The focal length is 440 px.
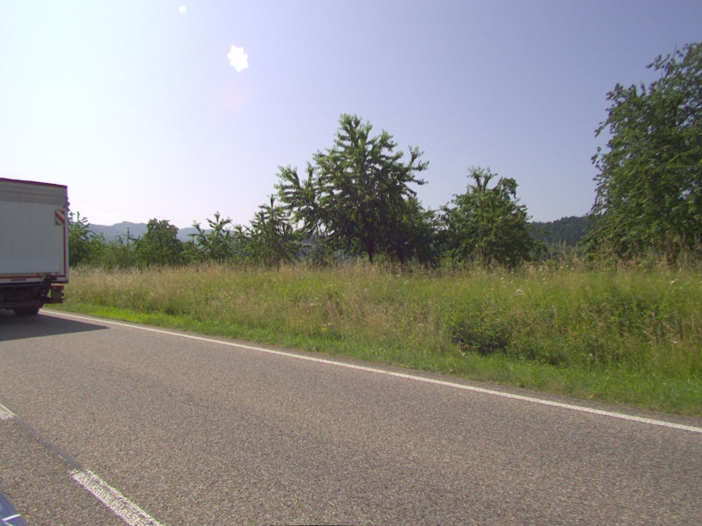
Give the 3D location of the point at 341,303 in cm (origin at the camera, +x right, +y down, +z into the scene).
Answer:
(-25, 94, 1062)

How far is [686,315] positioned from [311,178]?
15734mm

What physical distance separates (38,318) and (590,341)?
45.7 feet

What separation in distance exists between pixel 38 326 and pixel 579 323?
1256 cm

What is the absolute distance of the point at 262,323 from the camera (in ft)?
33.3

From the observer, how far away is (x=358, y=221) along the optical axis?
67.8ft

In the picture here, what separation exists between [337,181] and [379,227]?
184 inches

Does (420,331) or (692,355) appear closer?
(692,355)

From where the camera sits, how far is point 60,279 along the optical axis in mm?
10606

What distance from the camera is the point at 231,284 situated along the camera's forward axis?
15881 mm

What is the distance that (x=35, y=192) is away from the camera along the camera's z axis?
1015cm

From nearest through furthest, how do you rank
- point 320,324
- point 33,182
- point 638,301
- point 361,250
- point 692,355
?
point 692,355 → point 638,301 → point 320,324 → point 33,182 → point 361,250

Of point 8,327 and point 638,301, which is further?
point 8,327

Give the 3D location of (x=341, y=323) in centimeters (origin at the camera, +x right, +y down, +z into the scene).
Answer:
(-21, 123, 921)

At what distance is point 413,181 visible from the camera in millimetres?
20503

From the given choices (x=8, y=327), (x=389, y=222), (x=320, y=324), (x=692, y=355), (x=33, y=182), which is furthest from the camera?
(x=389, y=222)

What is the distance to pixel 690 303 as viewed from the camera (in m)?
7.54

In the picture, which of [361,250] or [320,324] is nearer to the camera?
[320,324]

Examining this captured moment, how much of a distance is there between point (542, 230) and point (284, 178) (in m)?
14.4

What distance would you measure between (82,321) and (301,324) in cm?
709

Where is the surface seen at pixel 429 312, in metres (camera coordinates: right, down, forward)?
(1.73, 1.07, 9.83)

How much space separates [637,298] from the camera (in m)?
7.95

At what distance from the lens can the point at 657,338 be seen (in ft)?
23.2
